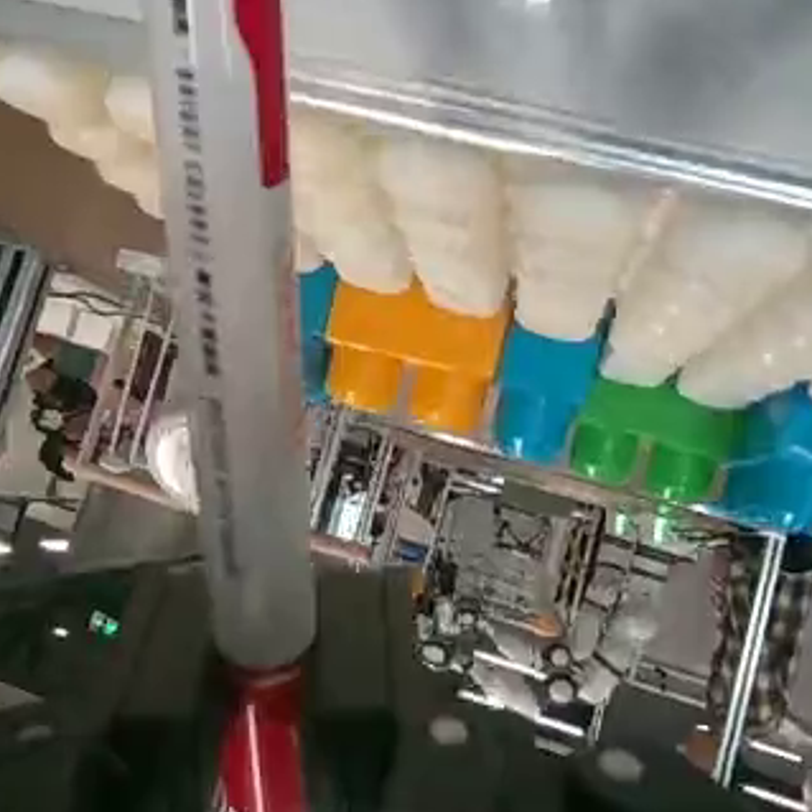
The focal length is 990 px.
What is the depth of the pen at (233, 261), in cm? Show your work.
Actual size ≈ 1.3 cm
Edge pixels: (170, 265), (290, 258)
Size in pixels = √((290 − 170)² + (265 − 258)²) = 120 px
Depth = focal length × actual size ÷ size in pixels = 990 × 1.3 ÷ 120 = 10.7 cm
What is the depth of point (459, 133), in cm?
18.8
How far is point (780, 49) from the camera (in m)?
0.136
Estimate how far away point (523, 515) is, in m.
4.090
